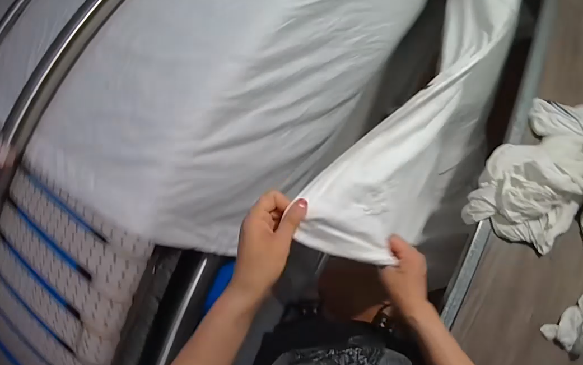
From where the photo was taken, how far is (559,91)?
2.805ft

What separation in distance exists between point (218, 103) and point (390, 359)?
1.428 feet

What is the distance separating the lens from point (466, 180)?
1395mm

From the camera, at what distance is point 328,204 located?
0.411 meters

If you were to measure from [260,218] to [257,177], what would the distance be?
0.994 ft

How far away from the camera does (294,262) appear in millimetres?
1401

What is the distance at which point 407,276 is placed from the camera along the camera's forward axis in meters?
0.447

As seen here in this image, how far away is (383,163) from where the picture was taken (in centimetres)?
47.0

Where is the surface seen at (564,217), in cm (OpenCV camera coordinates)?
(71.2, 8.7, 70.1)

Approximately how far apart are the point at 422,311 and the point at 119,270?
1.494ft

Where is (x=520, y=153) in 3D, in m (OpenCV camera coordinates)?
(0.601, -0.086, 0.770)

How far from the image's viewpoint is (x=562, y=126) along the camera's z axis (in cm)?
76.8

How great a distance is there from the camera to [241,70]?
0.524m

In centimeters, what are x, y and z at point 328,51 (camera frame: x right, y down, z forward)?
(6.7, -27.7, 69.6)

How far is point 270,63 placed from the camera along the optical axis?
1.846 feet
